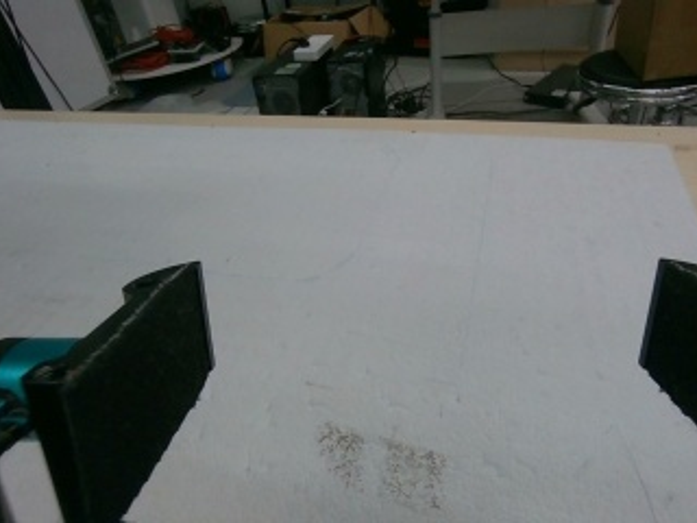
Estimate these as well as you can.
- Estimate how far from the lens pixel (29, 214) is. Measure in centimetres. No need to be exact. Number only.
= 37
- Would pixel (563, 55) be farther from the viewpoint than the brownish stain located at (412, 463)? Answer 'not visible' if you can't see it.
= Yes
